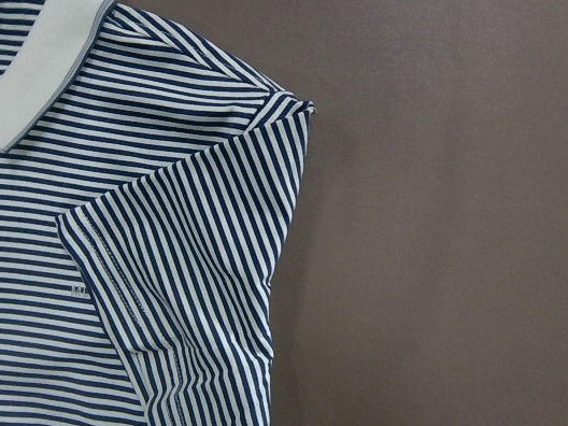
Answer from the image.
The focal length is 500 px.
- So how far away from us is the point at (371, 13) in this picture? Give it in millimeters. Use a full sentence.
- Seen from the camera, the point at (371, 13) lies at a depth of 290 mm.
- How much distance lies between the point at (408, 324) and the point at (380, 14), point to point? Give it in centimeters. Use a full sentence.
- Going straight from the point at (408, 324) to the point at (380, 14) covers 17.9 cm.
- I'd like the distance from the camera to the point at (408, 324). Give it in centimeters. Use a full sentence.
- Looking through the camera, the point at (408, 324) is about 28.4 cm away.
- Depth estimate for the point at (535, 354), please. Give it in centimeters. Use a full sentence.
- Along the camera's viewing axis, the point at (535, 354) is 27.7 cm out.
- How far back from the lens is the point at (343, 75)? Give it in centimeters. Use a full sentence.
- The estimated depth of the point at (343, 75) from the camera is 29.2 cm.
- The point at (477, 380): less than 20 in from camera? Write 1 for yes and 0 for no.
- 1
